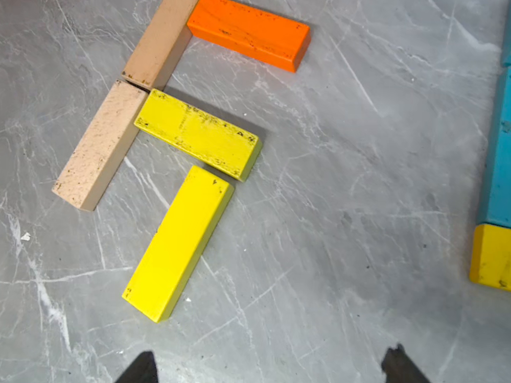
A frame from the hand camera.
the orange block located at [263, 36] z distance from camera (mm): 244
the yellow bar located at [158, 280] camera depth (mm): 215
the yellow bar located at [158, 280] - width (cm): 3.2
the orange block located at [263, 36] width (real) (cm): 3.2
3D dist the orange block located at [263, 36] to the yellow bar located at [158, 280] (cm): 16.9
